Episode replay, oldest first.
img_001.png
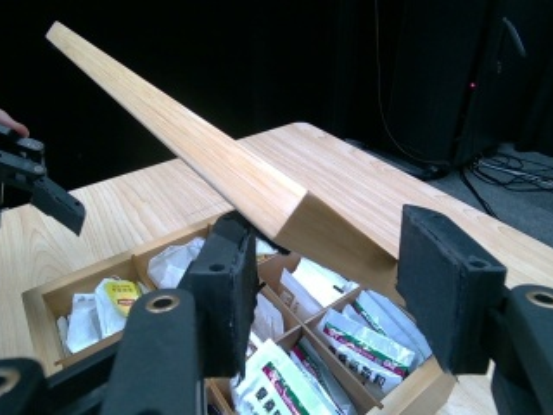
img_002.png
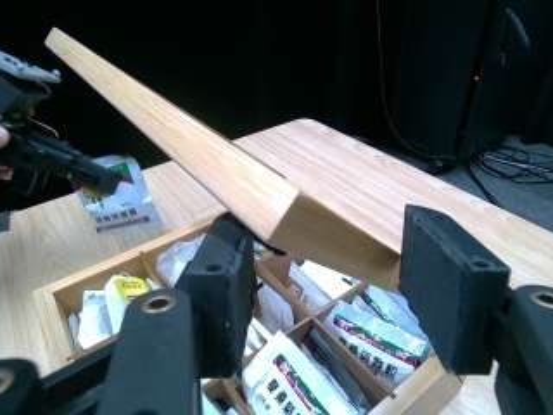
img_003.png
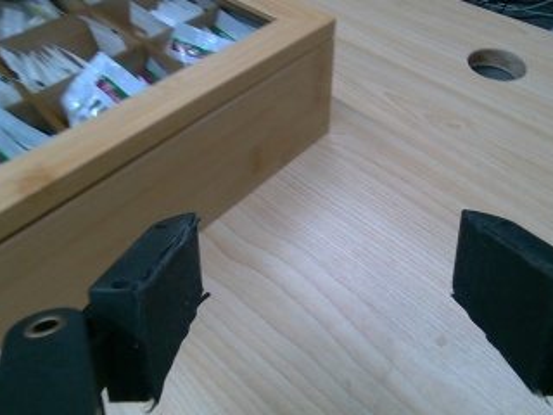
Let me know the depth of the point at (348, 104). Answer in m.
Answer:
0.30 m.
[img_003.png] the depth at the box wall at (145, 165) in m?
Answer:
0.18 m.
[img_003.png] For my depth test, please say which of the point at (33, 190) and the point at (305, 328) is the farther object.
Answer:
The point at (305, 328).
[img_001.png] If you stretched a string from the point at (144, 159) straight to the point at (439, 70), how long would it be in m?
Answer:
1.19 m.
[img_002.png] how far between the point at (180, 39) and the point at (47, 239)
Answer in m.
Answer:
0.80 m.
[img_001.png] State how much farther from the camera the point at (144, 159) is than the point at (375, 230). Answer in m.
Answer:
0.70 m.
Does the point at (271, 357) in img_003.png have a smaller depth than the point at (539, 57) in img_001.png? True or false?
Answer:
True.
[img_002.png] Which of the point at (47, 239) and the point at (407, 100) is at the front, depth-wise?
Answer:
The point at (47, 239).
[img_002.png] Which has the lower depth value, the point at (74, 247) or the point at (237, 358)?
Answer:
The point at (237, 358).
